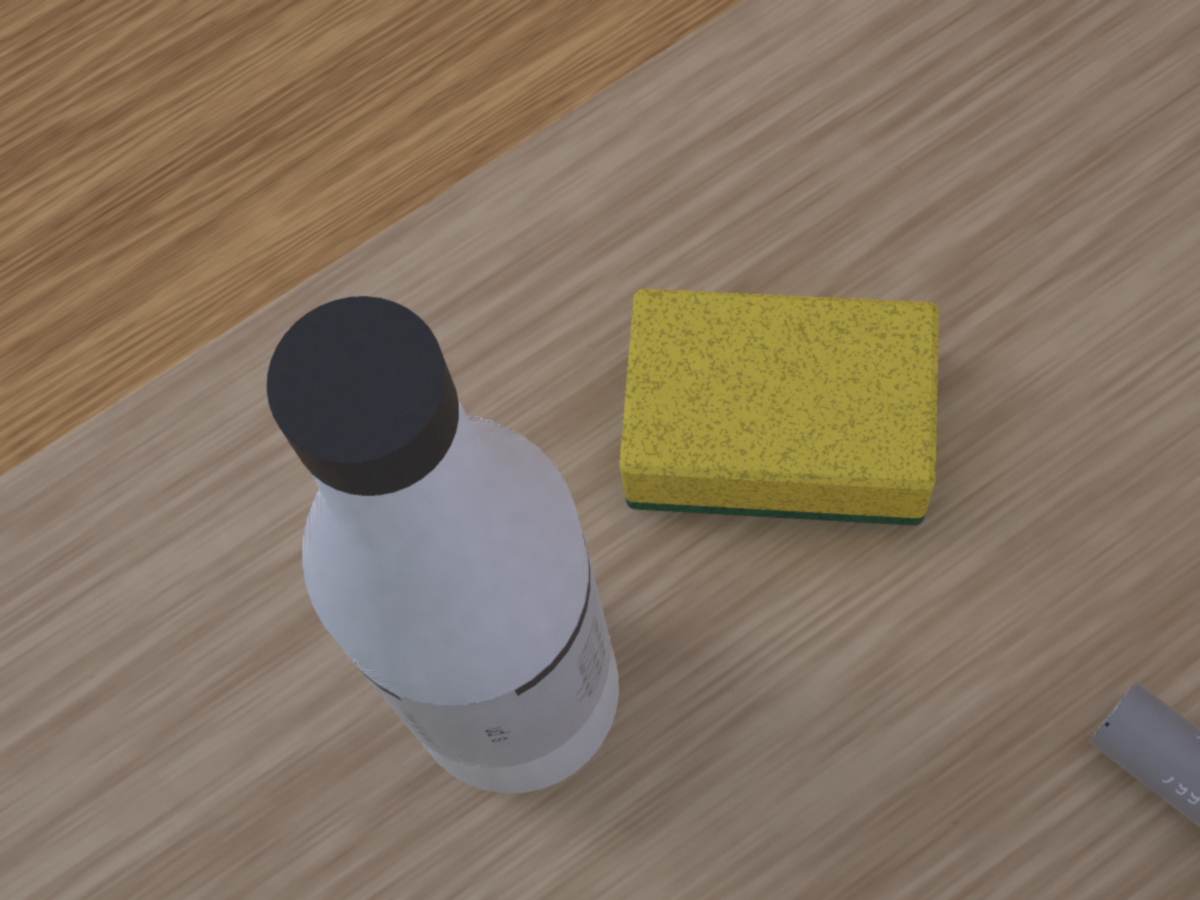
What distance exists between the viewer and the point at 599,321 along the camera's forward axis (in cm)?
55.7

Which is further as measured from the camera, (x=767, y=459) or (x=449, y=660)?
(x=767, y=459)

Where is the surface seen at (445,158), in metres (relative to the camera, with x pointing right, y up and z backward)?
(-0.108, 0.203, -1.269)

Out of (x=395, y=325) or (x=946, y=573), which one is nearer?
(x=395, y=325)

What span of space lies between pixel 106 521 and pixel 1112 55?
344 mm

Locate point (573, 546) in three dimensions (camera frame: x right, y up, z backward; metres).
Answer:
(-0.006, -0.020, -0.385)

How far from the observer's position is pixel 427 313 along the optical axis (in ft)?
1.84

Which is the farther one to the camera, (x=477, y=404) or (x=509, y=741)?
(x=477, y=404)

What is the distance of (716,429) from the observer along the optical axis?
505 mm

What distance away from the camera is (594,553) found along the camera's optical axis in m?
0.53

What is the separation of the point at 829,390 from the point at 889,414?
0.059 feet

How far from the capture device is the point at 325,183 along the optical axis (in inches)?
49.94

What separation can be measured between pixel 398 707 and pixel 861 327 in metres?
0.18

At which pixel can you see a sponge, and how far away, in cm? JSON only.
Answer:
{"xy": [781, 406], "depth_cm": 50.6}

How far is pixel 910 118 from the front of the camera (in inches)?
22.59

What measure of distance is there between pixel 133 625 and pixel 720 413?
0.600 feet

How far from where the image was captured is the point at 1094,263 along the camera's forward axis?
1.812ft

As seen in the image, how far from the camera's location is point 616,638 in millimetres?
522
